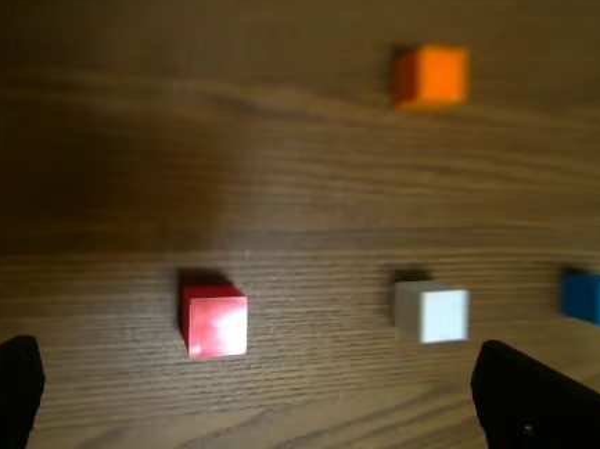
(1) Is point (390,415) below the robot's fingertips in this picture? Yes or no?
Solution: Yes.
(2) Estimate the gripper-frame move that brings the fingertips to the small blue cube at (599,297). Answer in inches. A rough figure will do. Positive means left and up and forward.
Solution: (-8, -4, 6)
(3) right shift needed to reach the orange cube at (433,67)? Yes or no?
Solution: Yes.
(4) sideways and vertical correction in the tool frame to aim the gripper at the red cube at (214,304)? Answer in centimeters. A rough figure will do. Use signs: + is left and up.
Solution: (2, -5)
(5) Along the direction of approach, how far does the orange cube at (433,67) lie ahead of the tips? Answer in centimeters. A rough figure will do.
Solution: 16
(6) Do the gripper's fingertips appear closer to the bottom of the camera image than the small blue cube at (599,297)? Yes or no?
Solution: Yes.
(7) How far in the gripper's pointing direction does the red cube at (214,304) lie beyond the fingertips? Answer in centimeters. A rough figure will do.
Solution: 8
